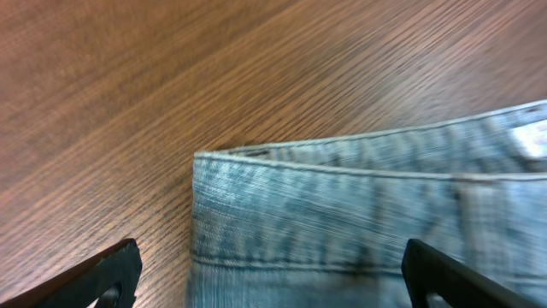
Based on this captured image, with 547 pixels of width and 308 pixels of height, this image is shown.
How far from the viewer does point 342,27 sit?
15.5 cm

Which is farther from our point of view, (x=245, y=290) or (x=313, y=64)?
(x=313, y=64)

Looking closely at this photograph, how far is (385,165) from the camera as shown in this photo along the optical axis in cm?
14.4

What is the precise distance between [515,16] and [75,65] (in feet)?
0.824

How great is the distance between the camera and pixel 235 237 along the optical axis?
0.429 ft

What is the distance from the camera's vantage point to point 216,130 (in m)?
0.138

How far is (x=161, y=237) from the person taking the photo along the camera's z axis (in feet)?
0.420

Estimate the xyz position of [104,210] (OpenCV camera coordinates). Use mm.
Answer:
(-78, 26, 127)

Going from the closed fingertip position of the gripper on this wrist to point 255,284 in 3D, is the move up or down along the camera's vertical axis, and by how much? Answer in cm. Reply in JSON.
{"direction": "down", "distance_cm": 2.6}

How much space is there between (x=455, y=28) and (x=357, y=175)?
109 millimetres

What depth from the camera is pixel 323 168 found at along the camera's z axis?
13.9cm

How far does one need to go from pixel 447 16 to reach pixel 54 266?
0.797ft

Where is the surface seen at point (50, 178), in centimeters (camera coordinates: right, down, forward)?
(-10.4, 1.1, 12.7)

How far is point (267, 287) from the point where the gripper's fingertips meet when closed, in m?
0.043

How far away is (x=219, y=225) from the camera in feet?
0.430

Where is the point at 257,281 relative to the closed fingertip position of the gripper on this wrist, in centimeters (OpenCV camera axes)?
(-0.7, 2.5, 3.3)

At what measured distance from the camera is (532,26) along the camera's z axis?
0.550 feet

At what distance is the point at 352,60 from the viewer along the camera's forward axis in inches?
5.98

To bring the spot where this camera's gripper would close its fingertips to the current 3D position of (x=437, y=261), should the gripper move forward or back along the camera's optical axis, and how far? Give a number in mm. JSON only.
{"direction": "back", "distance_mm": 18}

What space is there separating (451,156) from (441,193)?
0.071ft

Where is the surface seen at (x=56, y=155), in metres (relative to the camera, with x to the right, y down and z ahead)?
(-0.102, 0.000, 0.129)

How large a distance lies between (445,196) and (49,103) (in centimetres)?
20.3

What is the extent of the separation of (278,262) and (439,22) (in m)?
0.163
